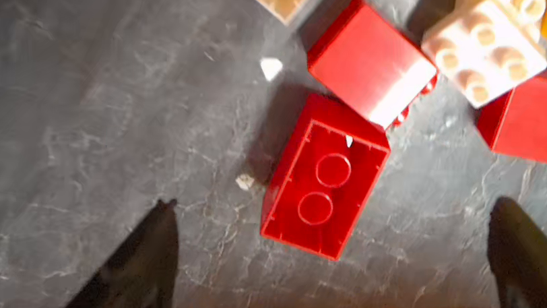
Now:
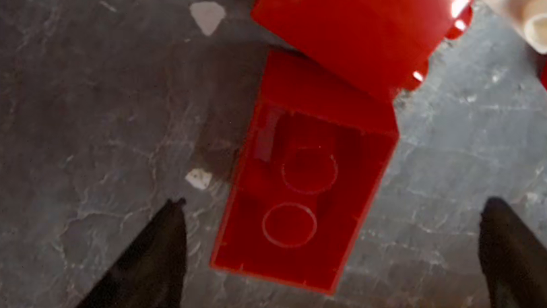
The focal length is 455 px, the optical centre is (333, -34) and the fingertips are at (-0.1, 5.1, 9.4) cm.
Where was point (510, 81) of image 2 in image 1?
[457, 127]
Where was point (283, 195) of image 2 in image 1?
[314, 186]
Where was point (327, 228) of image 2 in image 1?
[338, 212]
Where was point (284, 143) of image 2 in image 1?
[320, 150]
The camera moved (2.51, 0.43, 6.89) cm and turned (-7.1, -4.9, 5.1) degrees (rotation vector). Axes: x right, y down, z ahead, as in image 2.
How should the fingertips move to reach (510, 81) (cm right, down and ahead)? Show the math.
In image 1: (457, 127)
Lens distortion: small, but non-square pixels can throw off triangulation
Depth: about 12.3 cm
Right of the camera: about 4.8 cm
Down from the camera: about 2.9 cm
From the fingertips = (right, down, depth) - fingertips = (4.8, 2.9, 12.3) - (-0.1, 5.1, 9.4) = (4.9, -2.2, 2.9) cm
Would closing now pinch that exact spot? no
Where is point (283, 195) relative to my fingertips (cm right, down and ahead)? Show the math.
In image 1: (314, 186)
Lens distortion: small
Without the rotation = (314, 186) rotated by (7.1, 4.9, -5.1) degrees = (369, 119)
Disparity in x = 369 - 283 = 86 px
Pixels from centre = 369 - 333 = 36 px
Depth = (focal length * move right - pixels from centre * move ahead) / disparity = (455 * 2.51 - 36 * 6.89) / 86 = (1142.05 - 248.04) / 86 = 894.01 / 86 = 10.4 cm
Right of the camera: about -1.2 cm
Down from the camera: about 4.9 cm
From the fingertips = (right, down, depth) - fingertips = (-1.2, 4.9, 10.4) - (-0.1, 5.1, 9.4) = (-1.1, -0.2, 1.0) cm
Would closing now pinch that exact spot? maybe
